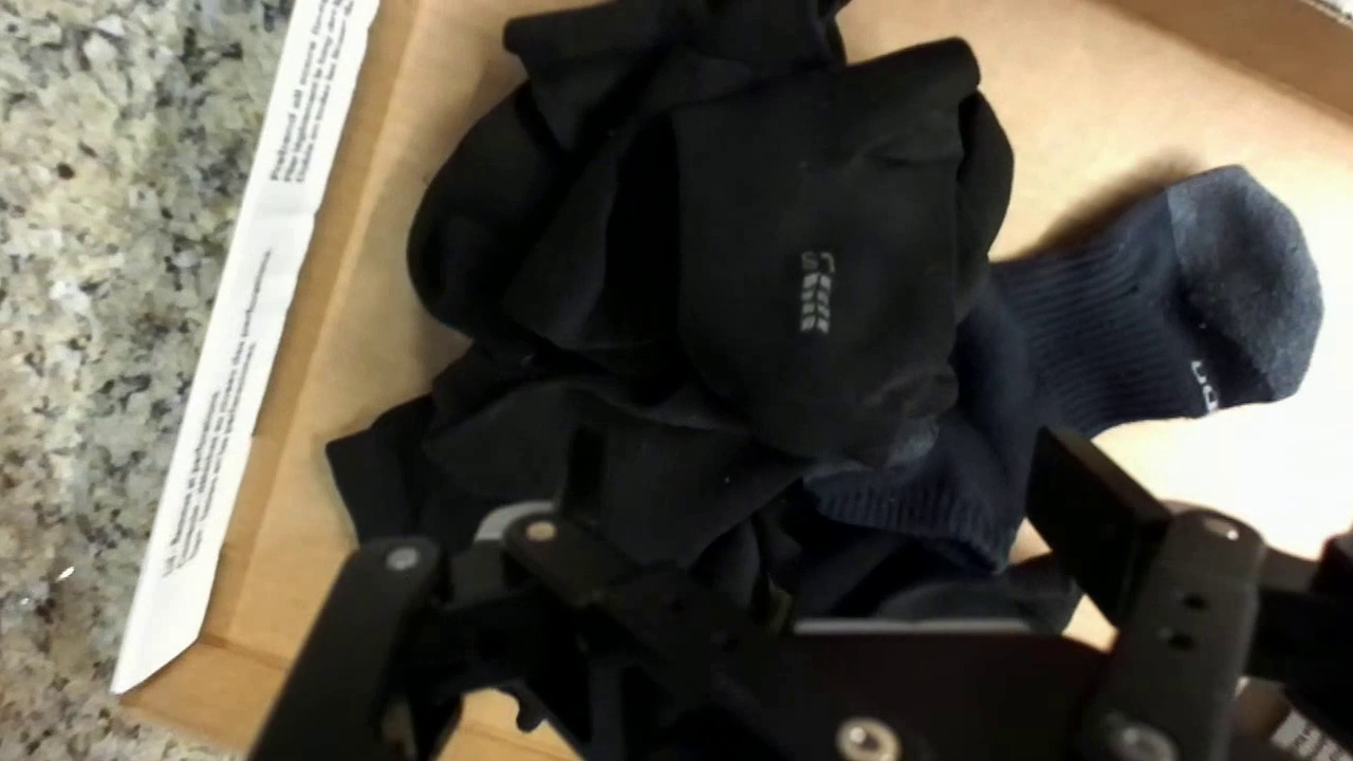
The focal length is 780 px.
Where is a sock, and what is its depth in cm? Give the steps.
Position in the image: (1153, 326)
Endpoints: (828, 516), (1301, 236)
Size in pixels = sqrt((1301 - 828)**2 + (516 - 236)**2) = 550 px
Real size ~ 16.6 cm
Depth = focal length * real size / size in pixels = 780 * 16.6 / 550 = 23.5 cm
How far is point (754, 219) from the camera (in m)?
0.21
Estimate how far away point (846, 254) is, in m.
0.22
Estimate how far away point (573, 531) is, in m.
0.12
